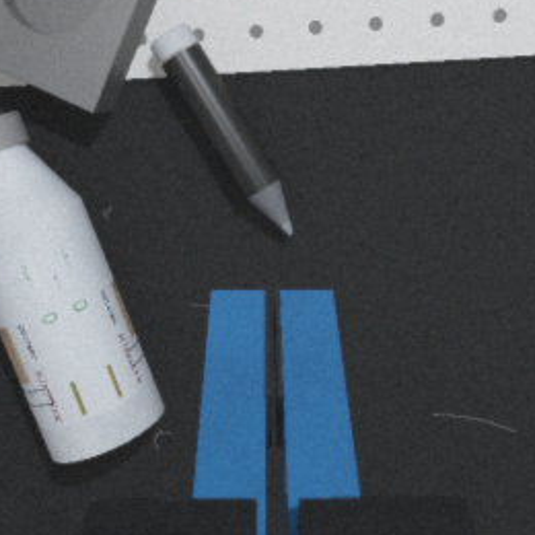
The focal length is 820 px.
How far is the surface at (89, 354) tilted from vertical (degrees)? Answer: approx. 56°
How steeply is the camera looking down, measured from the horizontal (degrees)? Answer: approx. 75°
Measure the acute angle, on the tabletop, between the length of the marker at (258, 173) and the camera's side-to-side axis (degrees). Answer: approx. 58°
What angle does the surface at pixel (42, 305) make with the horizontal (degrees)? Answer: approx. 12°
